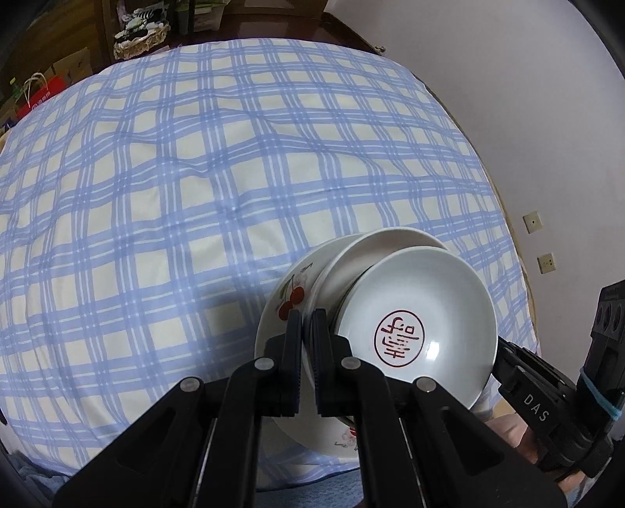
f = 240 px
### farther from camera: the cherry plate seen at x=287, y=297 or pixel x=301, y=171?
pixel x=301, y=171

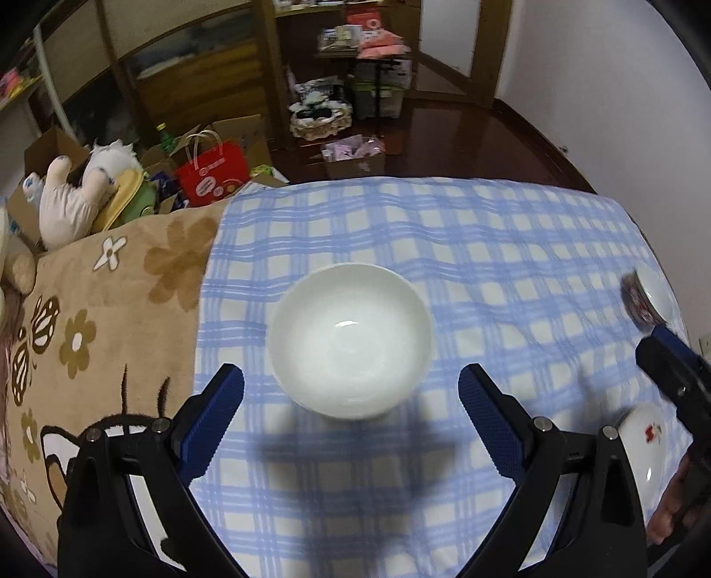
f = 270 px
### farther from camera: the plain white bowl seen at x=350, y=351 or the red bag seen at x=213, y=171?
the red bag

